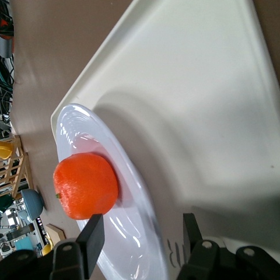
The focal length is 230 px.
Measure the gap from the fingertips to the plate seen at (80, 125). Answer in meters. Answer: 0.118
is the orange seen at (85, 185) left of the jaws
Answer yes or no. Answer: yes
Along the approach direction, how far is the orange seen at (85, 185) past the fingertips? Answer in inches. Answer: 2.3
